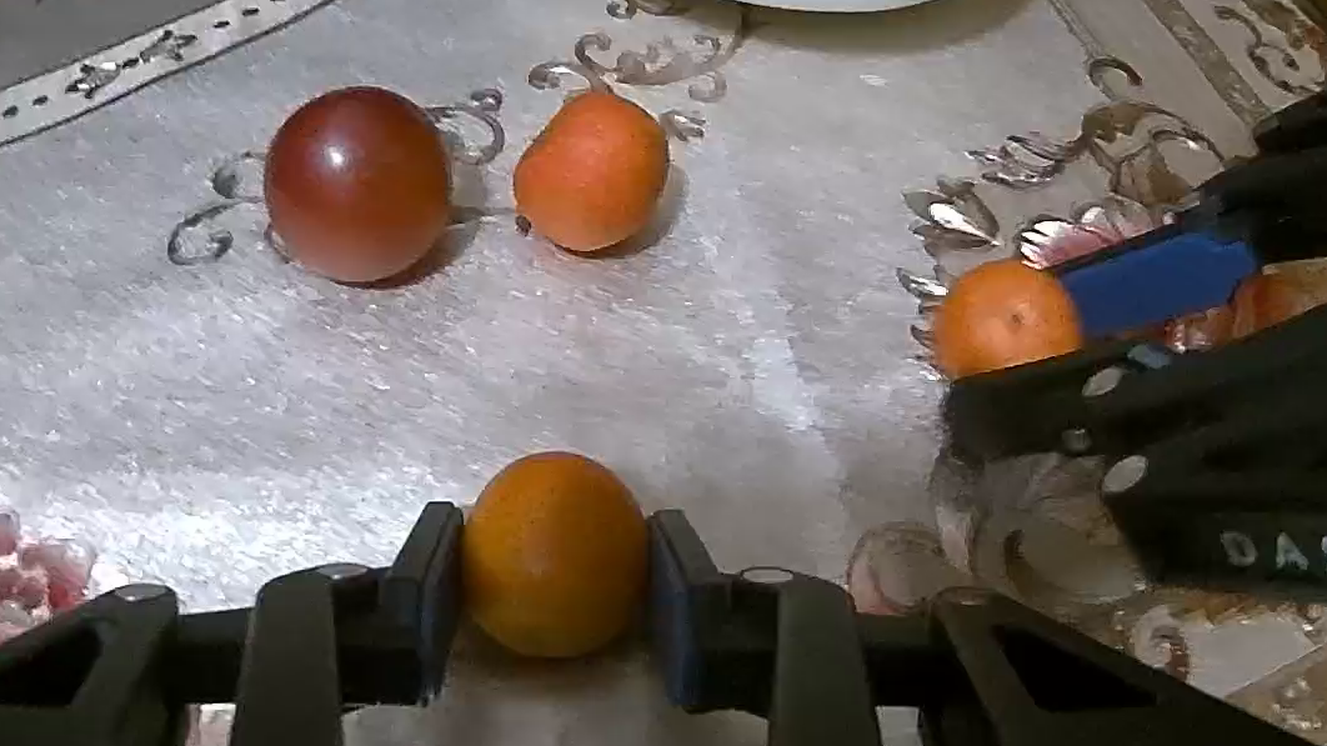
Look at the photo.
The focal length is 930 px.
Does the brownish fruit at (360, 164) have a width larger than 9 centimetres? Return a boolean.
False
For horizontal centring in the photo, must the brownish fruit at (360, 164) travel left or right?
right
